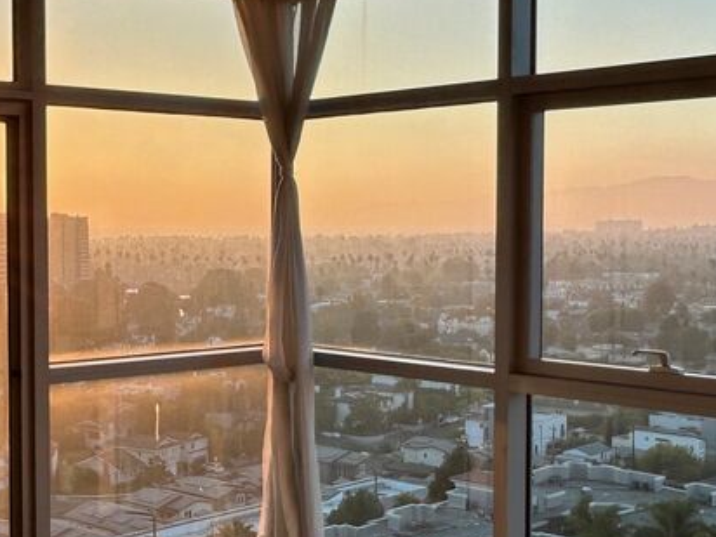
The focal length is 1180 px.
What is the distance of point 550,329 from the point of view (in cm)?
448

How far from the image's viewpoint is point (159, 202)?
4.89 meters

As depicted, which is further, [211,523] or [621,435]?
[211,523]

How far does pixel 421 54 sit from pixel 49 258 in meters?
1.69

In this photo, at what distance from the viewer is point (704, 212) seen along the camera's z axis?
159 inches

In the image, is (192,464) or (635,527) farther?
(192,464)

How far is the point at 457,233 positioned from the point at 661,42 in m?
1.07

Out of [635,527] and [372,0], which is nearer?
[635,527]

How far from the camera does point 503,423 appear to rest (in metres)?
4.50

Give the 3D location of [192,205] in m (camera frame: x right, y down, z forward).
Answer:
(-0.71, -0.27, 5.01)

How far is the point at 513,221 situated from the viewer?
14.8 ft

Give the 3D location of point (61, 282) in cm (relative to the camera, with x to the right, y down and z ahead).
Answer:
(-117, 5, 455)

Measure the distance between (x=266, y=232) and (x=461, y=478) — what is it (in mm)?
1398

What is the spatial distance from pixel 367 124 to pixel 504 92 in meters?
0.76

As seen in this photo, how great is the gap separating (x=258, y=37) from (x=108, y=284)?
1.24 m

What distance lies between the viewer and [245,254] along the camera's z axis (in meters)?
5.26

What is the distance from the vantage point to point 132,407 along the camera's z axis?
4810mm

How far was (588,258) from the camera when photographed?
172 inches

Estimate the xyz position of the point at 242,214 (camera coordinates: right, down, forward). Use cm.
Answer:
(-51, -24, 522)

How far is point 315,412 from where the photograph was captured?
523cm

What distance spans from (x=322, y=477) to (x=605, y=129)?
201cm
